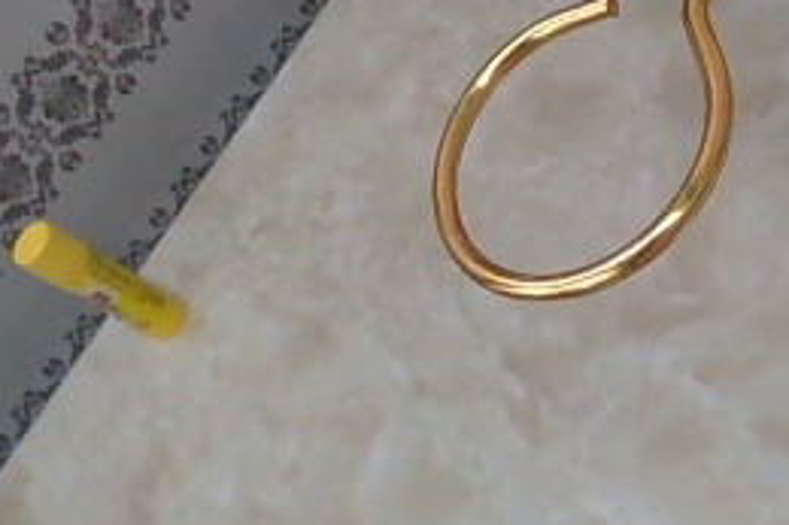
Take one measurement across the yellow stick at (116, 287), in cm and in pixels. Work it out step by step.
Physical size ≈ 10.8 cm
Endpoints: (20, 237), (187, 325)
Size in pixels = √((187 - 20)² + (325 - 237)²) = 189 px
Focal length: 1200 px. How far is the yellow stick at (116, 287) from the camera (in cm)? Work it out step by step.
Distance from the camera = focal length · physical size / size in pixels = 1200 · 10.8 / 189 = 68.6 cm
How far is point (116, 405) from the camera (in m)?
0.681
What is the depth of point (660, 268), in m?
0.533
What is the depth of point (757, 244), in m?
0.513
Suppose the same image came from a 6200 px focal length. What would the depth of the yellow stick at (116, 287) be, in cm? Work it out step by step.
Distance from the camera = focal length · physical size / size in pixels = 6200 · 10.8 / 189 = 354.3 cm
